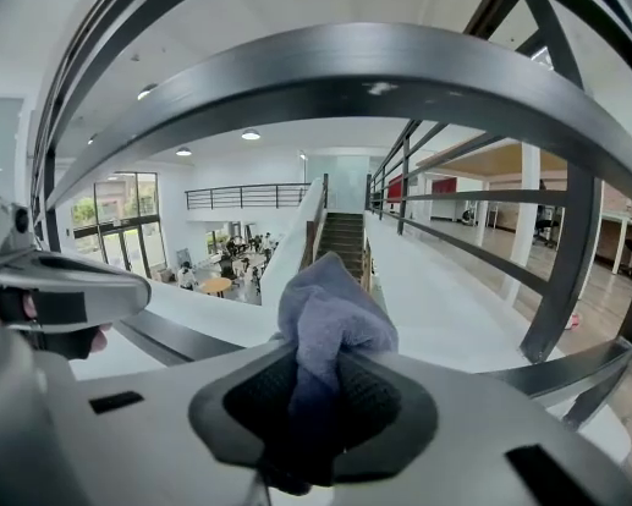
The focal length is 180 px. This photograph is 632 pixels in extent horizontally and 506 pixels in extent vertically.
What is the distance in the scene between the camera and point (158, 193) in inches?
244.25

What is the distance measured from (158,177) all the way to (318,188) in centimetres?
675.4

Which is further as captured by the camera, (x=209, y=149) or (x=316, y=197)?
(x=209, y=149)

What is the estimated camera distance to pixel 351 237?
5262mm

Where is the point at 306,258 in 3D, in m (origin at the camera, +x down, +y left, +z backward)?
(0.128, 0.228, -4.294)

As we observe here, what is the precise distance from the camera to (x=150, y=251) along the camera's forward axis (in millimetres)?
6270

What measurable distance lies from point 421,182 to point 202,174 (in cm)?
872.4

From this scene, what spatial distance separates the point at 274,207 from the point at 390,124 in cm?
490.5

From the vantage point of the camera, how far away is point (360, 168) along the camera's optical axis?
718.5 cm

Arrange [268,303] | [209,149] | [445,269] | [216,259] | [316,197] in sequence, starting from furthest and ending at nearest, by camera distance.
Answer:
[216,259]
[209,149]
[316,197]
[268,303]
[445,269]

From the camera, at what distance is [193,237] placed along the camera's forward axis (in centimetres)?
823.9

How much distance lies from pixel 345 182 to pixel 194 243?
7.796 m

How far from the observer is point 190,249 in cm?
806.0

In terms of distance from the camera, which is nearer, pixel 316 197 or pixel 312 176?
pixel 316 197

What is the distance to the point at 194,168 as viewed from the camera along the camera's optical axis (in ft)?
23.417

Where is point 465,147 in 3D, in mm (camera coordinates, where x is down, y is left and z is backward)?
(-393, -555, -524)

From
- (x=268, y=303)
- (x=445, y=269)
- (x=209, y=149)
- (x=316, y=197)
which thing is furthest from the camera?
(x=209, y=149)

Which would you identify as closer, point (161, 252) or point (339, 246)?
point (339, 246)

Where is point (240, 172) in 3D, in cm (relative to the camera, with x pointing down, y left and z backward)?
(-319.5, 301.3, -674.0)

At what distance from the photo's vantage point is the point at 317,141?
5700 millimetres

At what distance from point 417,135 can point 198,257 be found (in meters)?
10.743

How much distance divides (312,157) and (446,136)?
5.194m

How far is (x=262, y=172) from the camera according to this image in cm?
657.8
